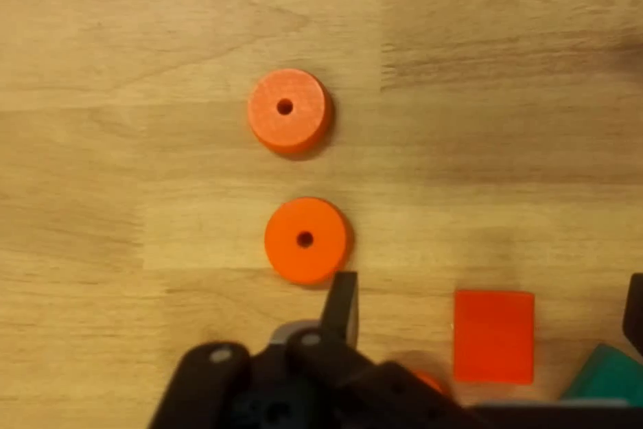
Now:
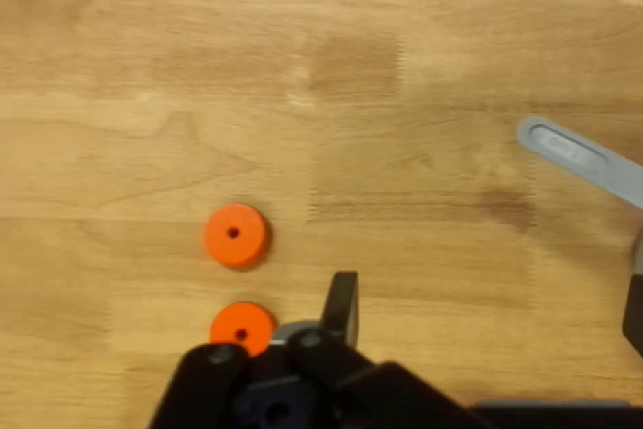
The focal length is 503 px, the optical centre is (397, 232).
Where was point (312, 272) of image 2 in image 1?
[391, 155]
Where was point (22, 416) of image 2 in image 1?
[48, 352]
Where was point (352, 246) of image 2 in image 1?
[442, 116]
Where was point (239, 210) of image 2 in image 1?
[291, 77]
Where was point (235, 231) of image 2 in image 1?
[287, 106]
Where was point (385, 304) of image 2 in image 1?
[492, 191]
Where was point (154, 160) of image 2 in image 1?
[176, 25]
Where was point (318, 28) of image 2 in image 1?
out of view
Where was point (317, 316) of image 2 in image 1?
[402, 212]
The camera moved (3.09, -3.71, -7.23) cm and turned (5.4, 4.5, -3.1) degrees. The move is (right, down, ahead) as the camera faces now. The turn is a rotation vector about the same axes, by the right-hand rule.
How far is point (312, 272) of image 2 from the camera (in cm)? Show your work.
Same point in image 1: (391, 155)
Lens distortion: small
Without the rotation = (391, 155) rotated by (-5.4, -4.5, 3.1) degrees = (354, 201)
Shift in y = 201 - 272 = -71 px
Pixels from centre = 201 - 232 = -31 px
Depth = (focal length * move down - pixels from centre * move ahead) / shift = (503 * (-3.71) - (-31) * (-7.23)) / (-71) = (-1866.13 - 224.13) / (-71) = -2090.26 / (-71) = 29.4 cm
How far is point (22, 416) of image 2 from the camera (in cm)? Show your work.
Same point in image 1: (48, 352)
Lens distortion: small
Without the rotation = (48, 352) rotated by (-5.4, -4.5, 3.1) degrees = (-33, 391)
Shift in x = -33 - 22 = -55 px
Pixels from centre = -33 - 397 = -430 px
Depth = (focal length * move right - pixels from centre * move ahead) / shift = (503 * 3.09 - (-430) * (-7.23)) / (-55) = (1554.27 - 3108.9) / (-55) = -1554.63 / (-55) = 28.3 cm
